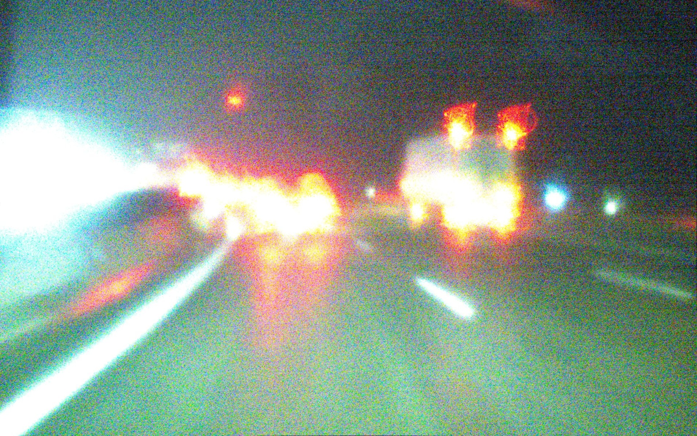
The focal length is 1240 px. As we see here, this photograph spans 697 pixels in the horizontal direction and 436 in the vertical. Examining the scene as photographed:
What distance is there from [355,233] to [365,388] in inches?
984

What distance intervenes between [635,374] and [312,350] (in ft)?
10.1

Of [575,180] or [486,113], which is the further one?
[575,180]

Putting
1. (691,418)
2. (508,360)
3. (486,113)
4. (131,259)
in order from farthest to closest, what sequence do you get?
(486,113) → (131,259) → (508,360) → (691,418)

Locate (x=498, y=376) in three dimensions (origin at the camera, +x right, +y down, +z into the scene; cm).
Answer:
(124, 132, 1009)

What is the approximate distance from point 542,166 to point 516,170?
106cm

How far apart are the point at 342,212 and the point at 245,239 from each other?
110 inches

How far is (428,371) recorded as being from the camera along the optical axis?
10.6 meters

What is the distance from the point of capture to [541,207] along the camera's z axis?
50.0 meters

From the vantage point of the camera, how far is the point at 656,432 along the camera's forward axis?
7919 mm

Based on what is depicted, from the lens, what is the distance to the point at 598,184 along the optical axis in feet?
201

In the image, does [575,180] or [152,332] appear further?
[575,180]

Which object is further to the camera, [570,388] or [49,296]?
[49,296]

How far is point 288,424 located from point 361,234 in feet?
86.7

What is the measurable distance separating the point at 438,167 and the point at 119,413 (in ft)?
138

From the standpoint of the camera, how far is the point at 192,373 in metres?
10.5

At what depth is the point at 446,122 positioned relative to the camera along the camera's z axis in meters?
49.9

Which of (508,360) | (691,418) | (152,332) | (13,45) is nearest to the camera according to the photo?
(691,418)

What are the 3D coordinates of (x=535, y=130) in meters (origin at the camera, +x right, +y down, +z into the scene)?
(7.60, -3.33, 49.95)

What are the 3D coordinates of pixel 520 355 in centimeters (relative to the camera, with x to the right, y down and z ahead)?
(163, 132, 1165)

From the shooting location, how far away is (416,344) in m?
12.2

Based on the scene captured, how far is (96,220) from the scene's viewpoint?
21.3m

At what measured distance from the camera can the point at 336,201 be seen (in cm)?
3447
